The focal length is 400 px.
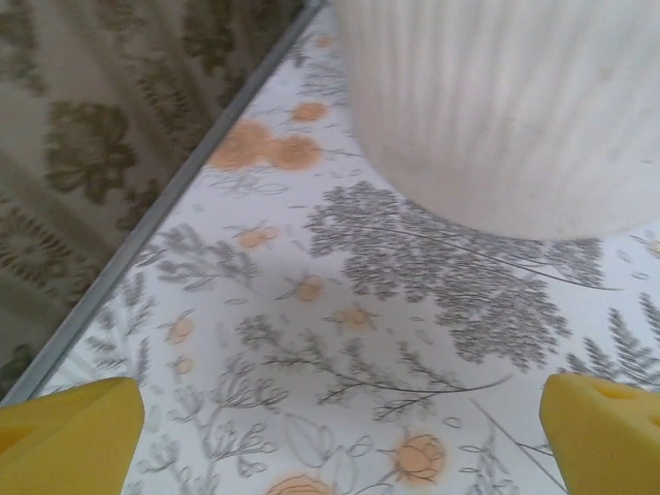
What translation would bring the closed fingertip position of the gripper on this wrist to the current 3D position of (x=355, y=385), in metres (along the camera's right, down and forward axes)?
(0.008, 0.029, 0.091)

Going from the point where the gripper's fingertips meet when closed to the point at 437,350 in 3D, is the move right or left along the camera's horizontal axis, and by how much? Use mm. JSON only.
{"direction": "right", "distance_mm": 47}

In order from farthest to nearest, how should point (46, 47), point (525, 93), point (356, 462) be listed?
point (46, 47)
point (356, 462)
point (525, 93)

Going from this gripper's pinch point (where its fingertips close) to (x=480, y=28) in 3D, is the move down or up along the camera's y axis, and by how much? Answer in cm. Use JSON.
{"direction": "up", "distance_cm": 10.2}

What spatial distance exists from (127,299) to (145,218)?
9.2cm

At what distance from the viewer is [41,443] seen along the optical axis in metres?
0.064

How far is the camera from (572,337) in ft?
0.609

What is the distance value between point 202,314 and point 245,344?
31 millimetres

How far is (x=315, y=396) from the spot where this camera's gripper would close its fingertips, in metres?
0.097

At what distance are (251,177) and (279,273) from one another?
0.073 meters

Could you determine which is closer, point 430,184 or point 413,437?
point 413,437

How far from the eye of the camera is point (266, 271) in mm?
220

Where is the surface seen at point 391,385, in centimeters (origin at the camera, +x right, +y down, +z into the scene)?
(2.6, 6.2, 18.3)

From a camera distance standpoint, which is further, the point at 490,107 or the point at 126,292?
the point at 126,292

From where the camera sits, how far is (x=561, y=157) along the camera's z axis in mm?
154

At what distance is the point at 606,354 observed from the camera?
0.592 feet

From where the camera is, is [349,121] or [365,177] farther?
[349,121]

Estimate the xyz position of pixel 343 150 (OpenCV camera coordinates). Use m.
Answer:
(0.007, -0.063, 0.260)

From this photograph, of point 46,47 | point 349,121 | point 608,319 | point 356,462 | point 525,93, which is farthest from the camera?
point 349,121

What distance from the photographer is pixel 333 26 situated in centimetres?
32.9

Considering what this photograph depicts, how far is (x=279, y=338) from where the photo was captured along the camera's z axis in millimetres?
199

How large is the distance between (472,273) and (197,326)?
145 millimetres

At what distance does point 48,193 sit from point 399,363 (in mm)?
223

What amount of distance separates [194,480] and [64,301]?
166 mm

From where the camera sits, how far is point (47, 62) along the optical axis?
21.5 centimetres

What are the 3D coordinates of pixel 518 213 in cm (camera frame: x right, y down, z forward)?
(9.0, -1.7, 19.4)

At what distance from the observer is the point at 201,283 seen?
22.0 cm
